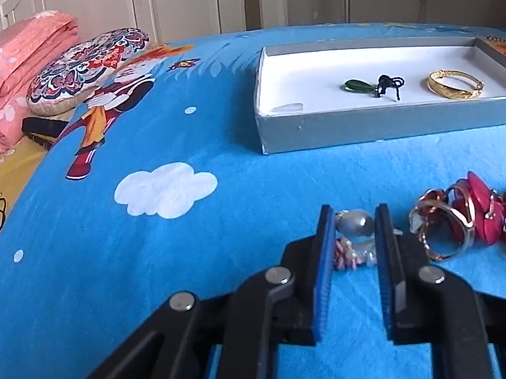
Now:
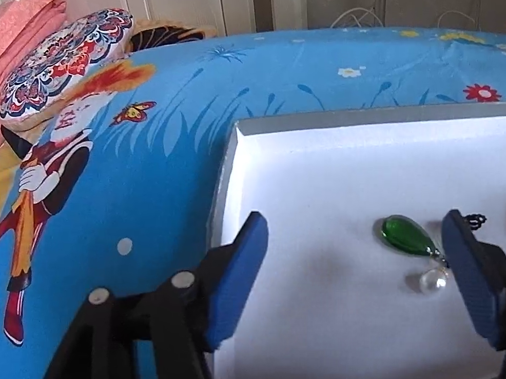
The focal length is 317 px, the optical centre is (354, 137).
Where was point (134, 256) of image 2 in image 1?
[198, 112]
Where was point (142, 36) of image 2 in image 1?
hidden
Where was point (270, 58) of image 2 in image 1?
[273, 38]
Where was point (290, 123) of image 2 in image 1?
[293, 48]
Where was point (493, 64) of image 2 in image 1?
[419, 35]
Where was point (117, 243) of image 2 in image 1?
[184, 110]
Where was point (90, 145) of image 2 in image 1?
[152, 79]
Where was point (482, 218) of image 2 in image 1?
[402, 81]
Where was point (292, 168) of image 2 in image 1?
[295, 69]
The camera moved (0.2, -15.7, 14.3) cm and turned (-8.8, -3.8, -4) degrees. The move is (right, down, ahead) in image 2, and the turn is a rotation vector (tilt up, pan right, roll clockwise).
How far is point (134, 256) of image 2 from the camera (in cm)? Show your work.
Match in image 1: (198, 112)
Lens distortion: too large to triangulate
Depth: about 15.3 cm
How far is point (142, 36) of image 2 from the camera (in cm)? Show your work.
Match in image 1: hidden, so can't triangulate
Depth: about 59.7 cm
